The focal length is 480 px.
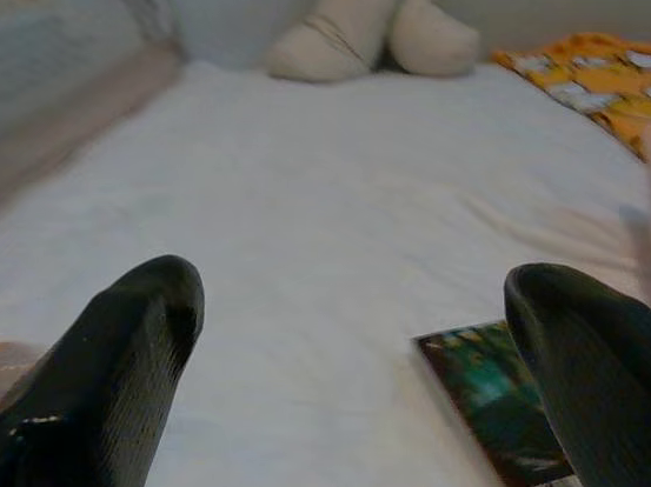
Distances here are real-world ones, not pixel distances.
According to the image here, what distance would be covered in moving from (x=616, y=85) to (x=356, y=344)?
882mm

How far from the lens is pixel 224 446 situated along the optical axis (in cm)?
27.8

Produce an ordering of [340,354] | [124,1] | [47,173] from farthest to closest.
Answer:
[124,1] > [47,173] > [340,354]

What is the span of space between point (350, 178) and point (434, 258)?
0.641 ft

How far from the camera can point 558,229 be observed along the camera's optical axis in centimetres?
49.9

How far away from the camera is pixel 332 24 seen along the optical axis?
3.359 ft

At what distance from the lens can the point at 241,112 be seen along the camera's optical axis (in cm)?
84.2

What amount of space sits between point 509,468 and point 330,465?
0.10 metres

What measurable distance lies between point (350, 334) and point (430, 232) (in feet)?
0.60

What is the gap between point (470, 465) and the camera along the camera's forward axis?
268 millimetres

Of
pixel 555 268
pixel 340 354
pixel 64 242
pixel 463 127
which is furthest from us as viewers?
pixel 463 127

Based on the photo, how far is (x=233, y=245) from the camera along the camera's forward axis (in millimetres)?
469

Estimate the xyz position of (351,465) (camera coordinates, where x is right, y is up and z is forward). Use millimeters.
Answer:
(15, -125, 271)

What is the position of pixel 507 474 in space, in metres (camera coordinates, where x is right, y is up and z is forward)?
(0.098, -0.124, 0.256)

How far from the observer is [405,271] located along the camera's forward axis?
1.430 feet

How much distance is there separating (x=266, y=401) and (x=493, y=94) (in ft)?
2.71

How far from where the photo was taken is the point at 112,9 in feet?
2.94

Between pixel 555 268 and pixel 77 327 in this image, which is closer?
pixel 77 327

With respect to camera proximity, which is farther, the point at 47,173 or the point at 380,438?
the point at 47,173

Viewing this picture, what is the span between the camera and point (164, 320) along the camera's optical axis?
0.264 ft

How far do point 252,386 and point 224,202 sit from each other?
0.909 ft

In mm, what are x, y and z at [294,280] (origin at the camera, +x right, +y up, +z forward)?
(-27, -32, 420)
